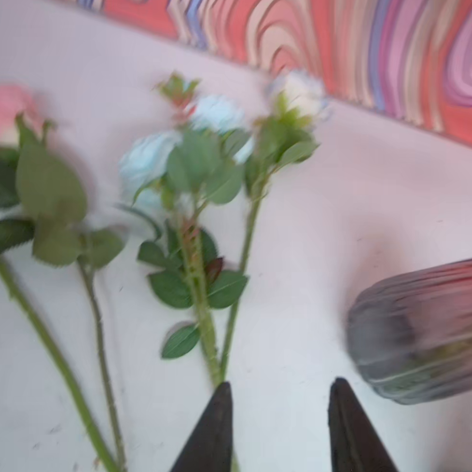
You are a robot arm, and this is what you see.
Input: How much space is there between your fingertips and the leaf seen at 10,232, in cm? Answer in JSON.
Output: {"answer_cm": 24.3}
